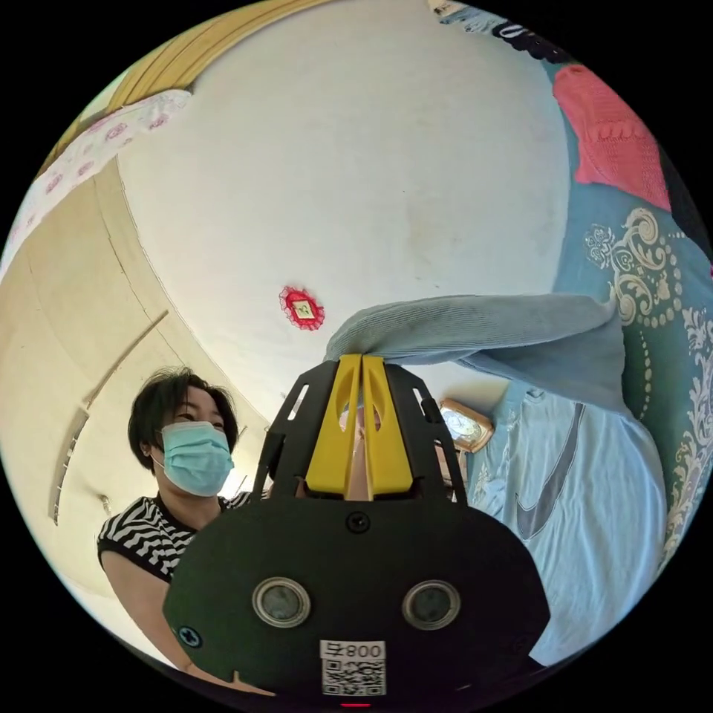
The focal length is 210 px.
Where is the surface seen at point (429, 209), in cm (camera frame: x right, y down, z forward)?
(25.2, -54.8, 60.4)

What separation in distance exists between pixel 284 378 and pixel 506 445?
1931 mm

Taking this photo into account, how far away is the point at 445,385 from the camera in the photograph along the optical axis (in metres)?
1.238

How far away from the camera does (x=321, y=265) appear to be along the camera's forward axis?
95.7 cm

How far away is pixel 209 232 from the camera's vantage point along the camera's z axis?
38.10 inches

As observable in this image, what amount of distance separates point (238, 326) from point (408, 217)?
63.06 inches

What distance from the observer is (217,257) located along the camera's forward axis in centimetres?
111.2

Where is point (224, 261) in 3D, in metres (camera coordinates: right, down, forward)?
(-0.901, -0.673, 1.122)

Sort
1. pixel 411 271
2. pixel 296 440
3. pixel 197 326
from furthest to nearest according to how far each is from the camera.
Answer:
pixel 197 326 → pixel 411 271 → pixel 296 440

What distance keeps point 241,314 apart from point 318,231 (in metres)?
1.026

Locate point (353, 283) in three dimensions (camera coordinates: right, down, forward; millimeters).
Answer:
(-32, -384, 973)

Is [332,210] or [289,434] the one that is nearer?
[289,434]

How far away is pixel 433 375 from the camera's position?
4.003ft

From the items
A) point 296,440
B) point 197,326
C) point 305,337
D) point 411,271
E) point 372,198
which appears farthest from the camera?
point 197,326

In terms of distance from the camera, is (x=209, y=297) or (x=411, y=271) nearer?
(x=411, y=271)

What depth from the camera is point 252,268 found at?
111.1cm

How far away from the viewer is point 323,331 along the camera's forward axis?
1.315 meters

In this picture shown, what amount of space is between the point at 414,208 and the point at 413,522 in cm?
85.5

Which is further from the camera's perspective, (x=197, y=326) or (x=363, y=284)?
(x=197, y=326)

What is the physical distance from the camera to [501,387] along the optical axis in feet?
3.428

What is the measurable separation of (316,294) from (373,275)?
366mm

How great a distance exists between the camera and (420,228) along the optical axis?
0.670 m

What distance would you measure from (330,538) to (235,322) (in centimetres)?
193.1
